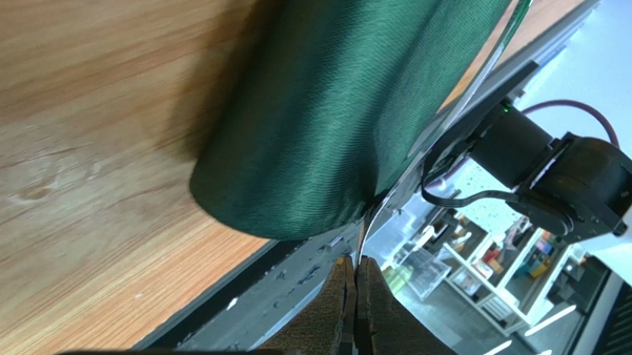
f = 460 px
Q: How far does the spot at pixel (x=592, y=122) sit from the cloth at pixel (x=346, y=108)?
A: 0.687 m
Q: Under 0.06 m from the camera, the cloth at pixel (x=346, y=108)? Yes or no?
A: no
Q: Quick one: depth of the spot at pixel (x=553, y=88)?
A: 0.676 m
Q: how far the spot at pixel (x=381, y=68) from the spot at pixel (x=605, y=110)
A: 0.674 m
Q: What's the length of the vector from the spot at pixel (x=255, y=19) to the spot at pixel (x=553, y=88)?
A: 0.701 m
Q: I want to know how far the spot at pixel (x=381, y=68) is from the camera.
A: 0.103 m
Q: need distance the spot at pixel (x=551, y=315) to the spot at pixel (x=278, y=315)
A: 4.503 m
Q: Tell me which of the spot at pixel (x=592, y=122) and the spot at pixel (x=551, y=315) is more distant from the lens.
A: the spot at pixel (x=551, y=315)
